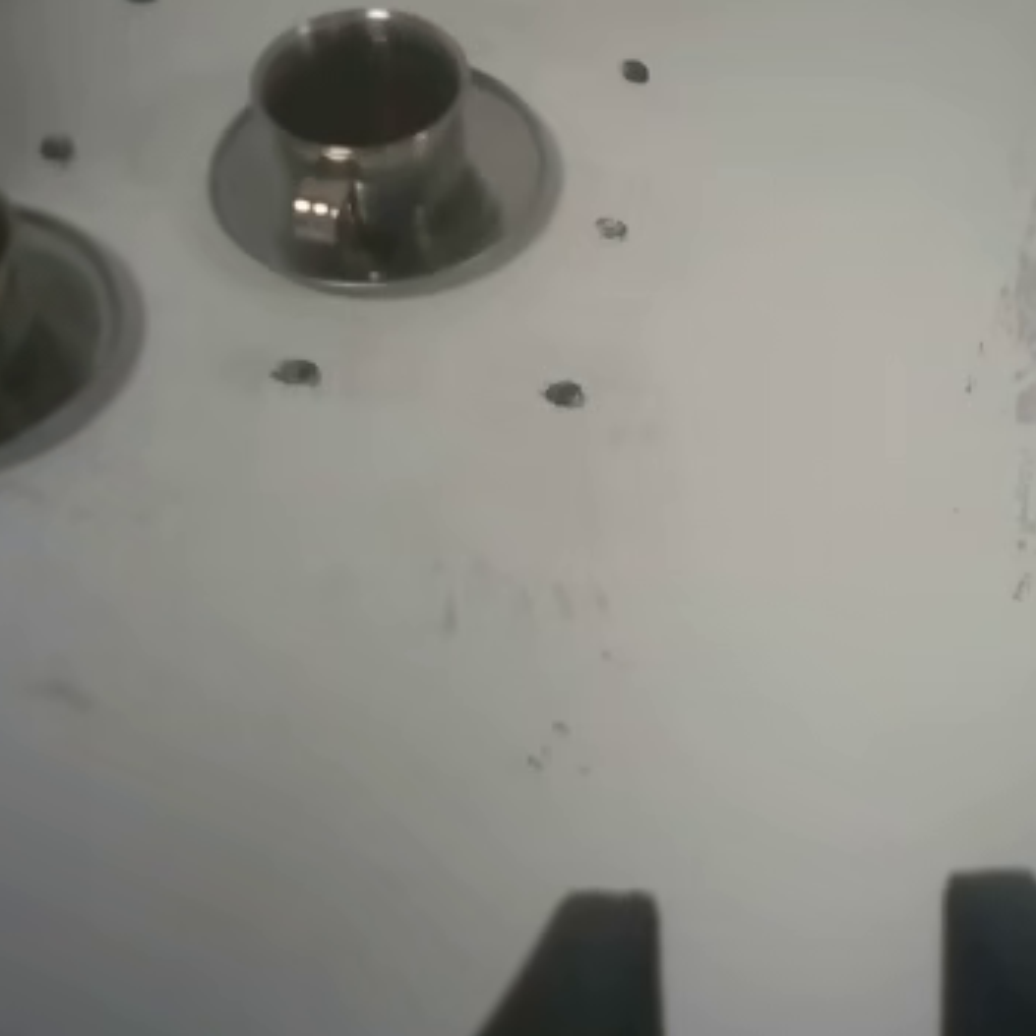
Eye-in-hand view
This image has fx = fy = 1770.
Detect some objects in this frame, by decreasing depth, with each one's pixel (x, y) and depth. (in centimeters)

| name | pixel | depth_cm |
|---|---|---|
| metal saucer | [509, 196] | 49.8 |
| metal cup | [364, 107] | 48.0 |

